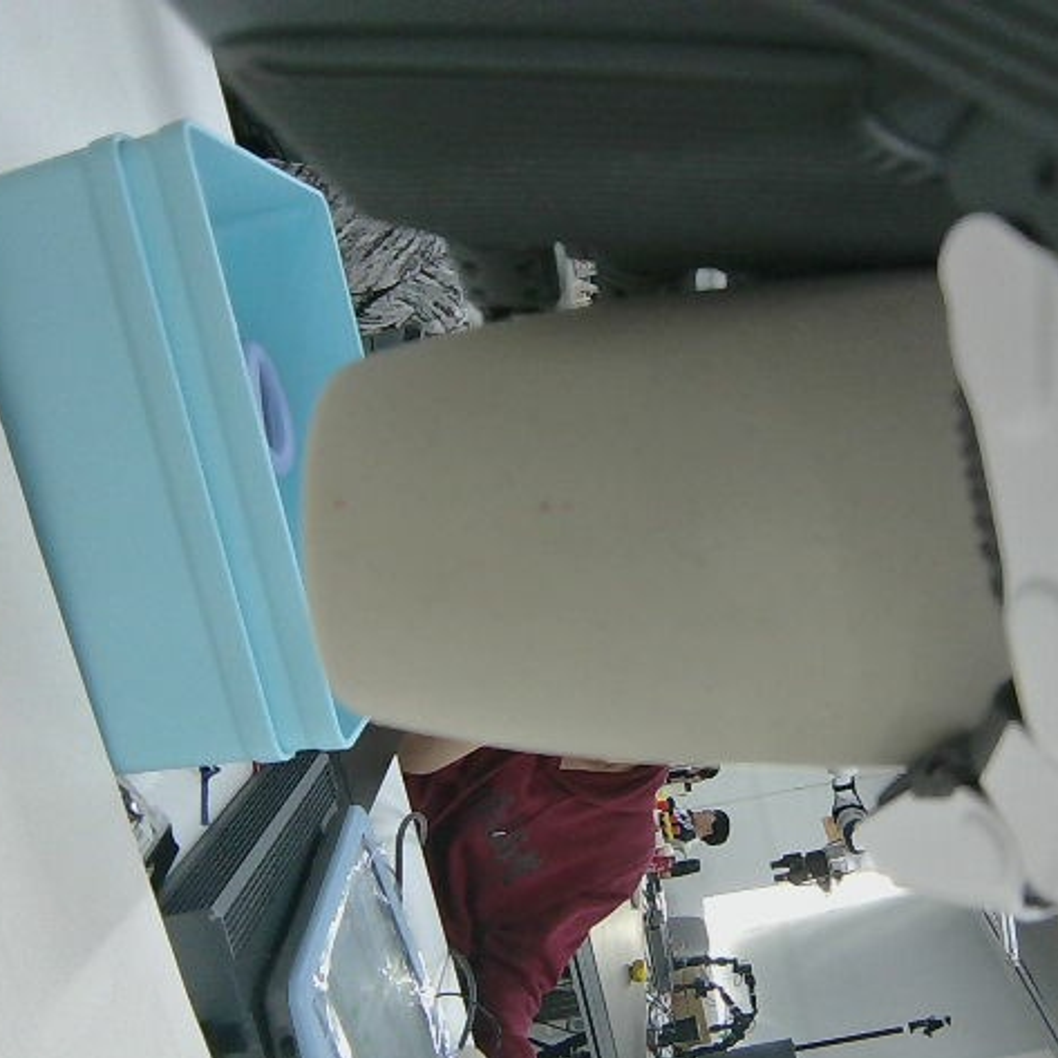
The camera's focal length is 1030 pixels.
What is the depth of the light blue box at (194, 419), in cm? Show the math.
Actual span ≈ 31.1 cm
Opposite edges: (109, 140), (296, 749)
Span in pixels = √((296 - 109)² + (749 - 140)²) = 637 px
Distance from the camera = focal length · actual span / span in pixels = 1030 · 31.1 / 637 = 50.3 cm
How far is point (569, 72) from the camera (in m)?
0.079
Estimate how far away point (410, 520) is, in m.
0.121
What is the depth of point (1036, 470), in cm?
8.1
